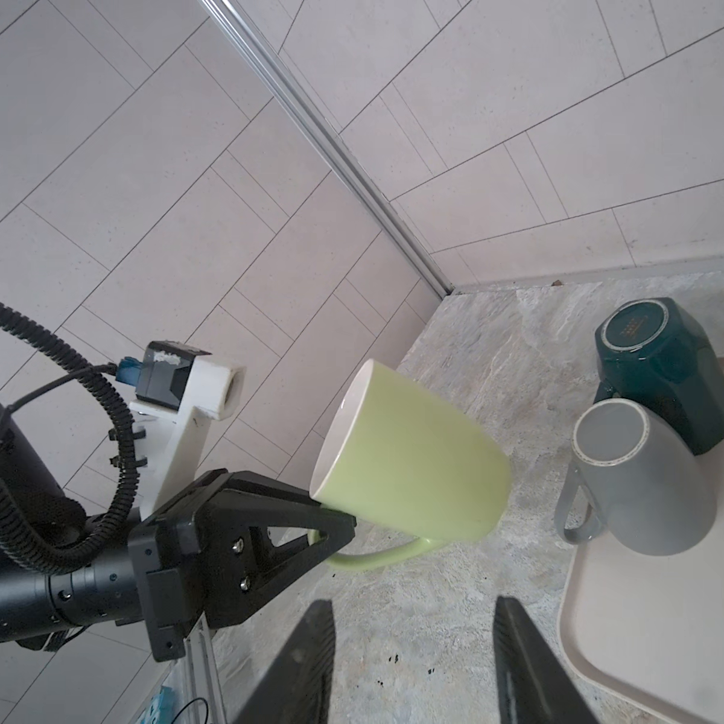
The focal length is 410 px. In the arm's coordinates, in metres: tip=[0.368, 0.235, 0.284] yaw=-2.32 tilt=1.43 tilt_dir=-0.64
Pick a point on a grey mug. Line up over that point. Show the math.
Grey mug: pixel (642, 482)
Going straight down, the gripper lands: below the picture
Error right in the picture ≈ 0.047 m
Error up in the picture ≈ 0.136 m
Picture right, in the arm's axes = (cos(yaw), sin(yaw)) = (cos(-2.32), sin(-2.32)) = (-0.681, -0.732)
Picture up, in the arm's axes = (-sin(yaw), cos(yaw)) = (0.732, -0.681)
Move = error right × picture right + error up × picture up = 0.047 × (-0.681, -0.732) + 0.136 × (0.732, -0.681) = (0.068, -0.127) m
Goal = tip + move = (0.368, 0.235) + (0.068, -0.127) = (0.436, 0.108) m
Length of the move = √(0.068² + (-0.127)²) = 0.144 m
Lined up already (within 0.02 m)? 0.144 ≥ 0.02, so no
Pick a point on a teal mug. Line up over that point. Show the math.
Teal mug: pixel (661, 363)
Going straight down, the gripper lands: below the picture
Error right in the picture ≈ 0.097 m
Error up in the picture ≈ 0.198 m
Picture right, in the arm's axes = (cos(yaw), sin(yaw)) = (cos(-2.32), sin(-2.32)) = (-0.681, -0.732)
Picture up, in the arm's axes = (-sin(yaw), cos(yaw)) = (0.732, -0.681)
Move = error right × picture right + error up × picture up = 0.097 × (-0.681, -0.732) + 0.198 × (0.732, -0.681) = (0.079, -0.206) m
Goal = tip + move = (0.368, 0.235) + (0.079, -0.206) = (0.447, 0.029) m
Length of the move = √(0.079² + (-0.206)²) = 0.221 m
Lined up already (within 0.02 m)? 0.221 ≥ 0.02, so no
